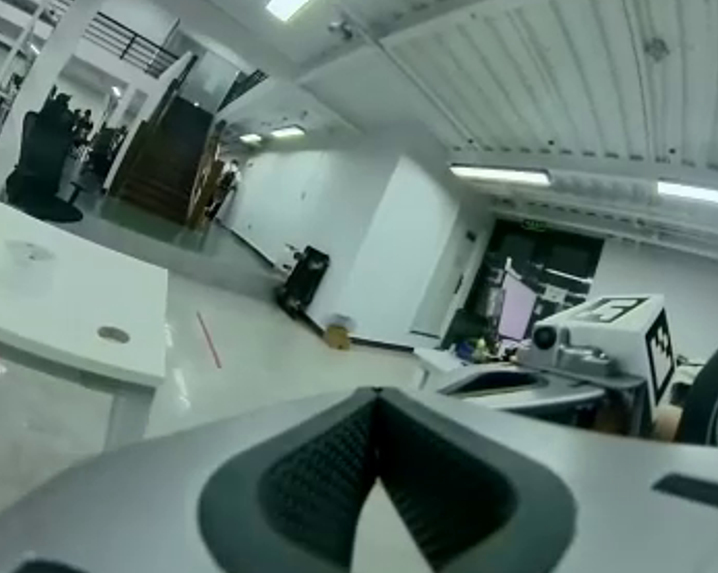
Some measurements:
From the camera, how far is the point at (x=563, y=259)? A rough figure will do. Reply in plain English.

Roughly 366 cm.

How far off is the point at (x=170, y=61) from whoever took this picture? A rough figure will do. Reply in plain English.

Looks like 524 cm.

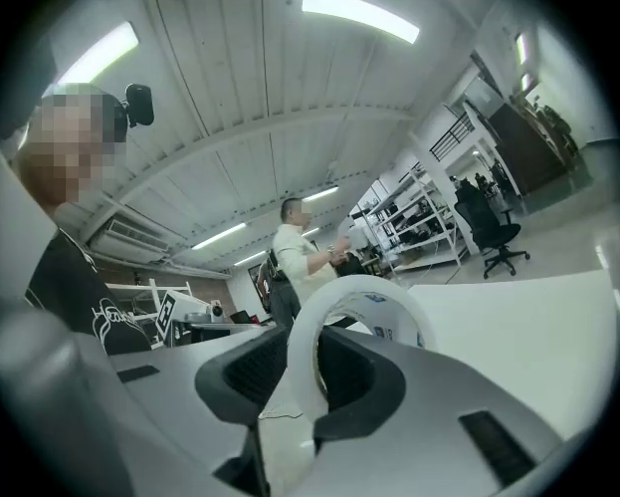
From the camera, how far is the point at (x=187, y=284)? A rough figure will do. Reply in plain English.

Roughly 234 cm.

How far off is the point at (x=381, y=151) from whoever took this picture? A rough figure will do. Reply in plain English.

Looks like 289 cm.

